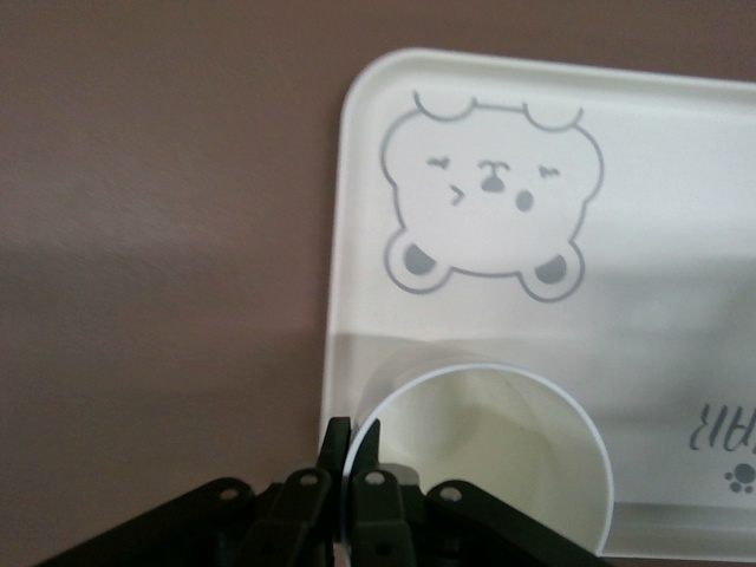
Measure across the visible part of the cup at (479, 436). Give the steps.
Real size ≈ 10.3 cm
Edges: (362, 400), (611, 477)
Size in the image = √((611 − 362)² + (477 − 400)²) = 261 px
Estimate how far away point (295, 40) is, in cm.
20.4
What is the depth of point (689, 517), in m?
0.225
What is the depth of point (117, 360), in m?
0.208
